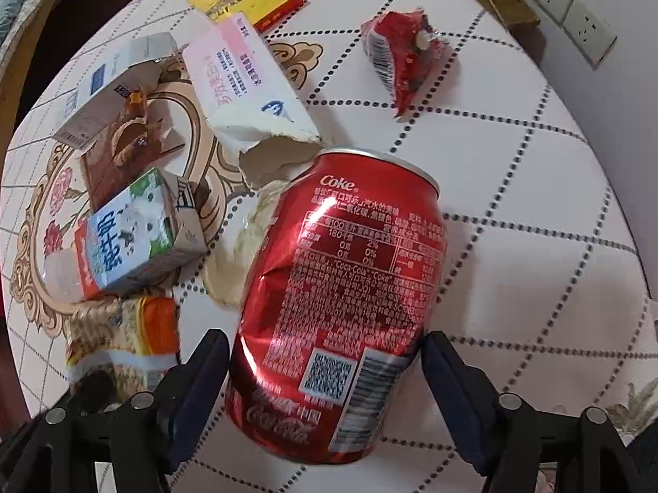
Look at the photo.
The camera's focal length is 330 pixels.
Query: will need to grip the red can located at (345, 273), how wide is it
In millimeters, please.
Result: 60
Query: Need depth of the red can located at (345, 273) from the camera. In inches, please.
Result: 3.8
